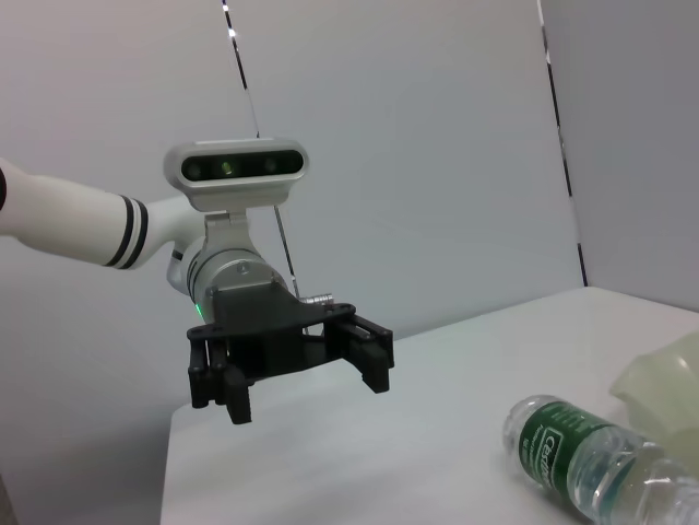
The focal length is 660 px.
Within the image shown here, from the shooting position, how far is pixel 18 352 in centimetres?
83.2

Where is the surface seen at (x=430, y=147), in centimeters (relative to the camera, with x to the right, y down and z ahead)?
(9.8, -15.5, 87.8)

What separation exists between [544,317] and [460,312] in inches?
4.76

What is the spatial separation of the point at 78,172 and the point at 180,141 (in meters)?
0.13

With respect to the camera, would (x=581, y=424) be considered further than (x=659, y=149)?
No

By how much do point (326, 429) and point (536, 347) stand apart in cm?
26.3

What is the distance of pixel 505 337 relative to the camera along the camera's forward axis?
80.4cm

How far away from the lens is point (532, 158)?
903mm

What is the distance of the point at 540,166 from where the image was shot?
0.91m

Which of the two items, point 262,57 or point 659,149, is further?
point 262,57

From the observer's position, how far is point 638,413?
43.6 cm

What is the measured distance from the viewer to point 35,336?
0.83 m

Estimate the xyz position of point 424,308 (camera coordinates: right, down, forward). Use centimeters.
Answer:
(9.3, 6.2, 91.3)

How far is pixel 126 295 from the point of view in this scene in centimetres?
84.3

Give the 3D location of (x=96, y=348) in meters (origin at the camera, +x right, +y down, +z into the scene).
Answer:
(-0.331, 0.107, 0.847)

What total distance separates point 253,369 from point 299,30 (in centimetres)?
58.8

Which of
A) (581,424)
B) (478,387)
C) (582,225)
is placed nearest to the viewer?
(581,424)

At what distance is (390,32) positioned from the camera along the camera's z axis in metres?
0.85

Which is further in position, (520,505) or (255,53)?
(255,53)

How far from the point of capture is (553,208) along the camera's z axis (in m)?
0.92

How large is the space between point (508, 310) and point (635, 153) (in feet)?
0.86

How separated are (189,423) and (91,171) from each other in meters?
0.33

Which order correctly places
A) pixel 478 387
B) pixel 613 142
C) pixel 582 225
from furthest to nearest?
pixel 582 225, pixel 613 142, pixel 478 387
